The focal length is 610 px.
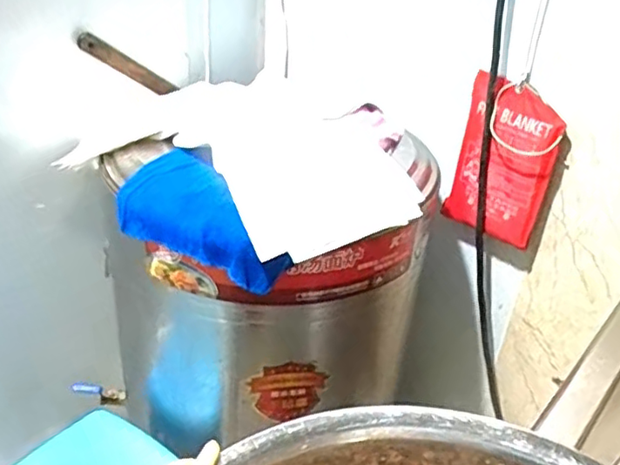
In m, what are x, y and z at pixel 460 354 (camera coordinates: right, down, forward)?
(0.358, 0.291, 1.462)

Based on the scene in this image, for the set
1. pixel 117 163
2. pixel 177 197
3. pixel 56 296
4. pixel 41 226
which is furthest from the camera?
pixel 56 296

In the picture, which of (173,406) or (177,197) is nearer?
(177,197)

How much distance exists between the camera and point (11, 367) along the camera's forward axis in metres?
1.431

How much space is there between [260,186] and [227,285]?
15.8 cm

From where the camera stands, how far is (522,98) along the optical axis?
1109mm

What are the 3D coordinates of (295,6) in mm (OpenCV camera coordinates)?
(-32, -505, 1371)

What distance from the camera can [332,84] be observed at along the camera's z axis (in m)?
1.492

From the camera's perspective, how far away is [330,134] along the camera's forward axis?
113.2 centimetres

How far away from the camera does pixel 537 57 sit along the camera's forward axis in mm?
1095

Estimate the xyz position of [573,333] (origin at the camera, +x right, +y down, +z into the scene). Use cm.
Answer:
(53.7, 20.5, 125.2)

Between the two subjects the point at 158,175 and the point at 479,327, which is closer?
the point at 158,175

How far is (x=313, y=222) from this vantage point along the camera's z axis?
3.030 feet

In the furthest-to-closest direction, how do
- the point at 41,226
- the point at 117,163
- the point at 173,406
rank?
the point at 41,226
the point at 173,406
the point at 117,163

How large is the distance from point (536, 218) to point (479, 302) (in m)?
0.255

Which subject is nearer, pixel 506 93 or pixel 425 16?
pixel 506 93

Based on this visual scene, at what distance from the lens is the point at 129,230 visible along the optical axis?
965mm

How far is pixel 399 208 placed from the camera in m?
0.978

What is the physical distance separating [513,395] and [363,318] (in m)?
0.541

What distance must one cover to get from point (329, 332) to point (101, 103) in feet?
2.069

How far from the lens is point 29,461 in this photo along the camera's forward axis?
1.059m

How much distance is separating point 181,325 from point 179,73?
1.875 ft

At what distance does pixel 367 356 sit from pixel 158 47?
73.1 cm
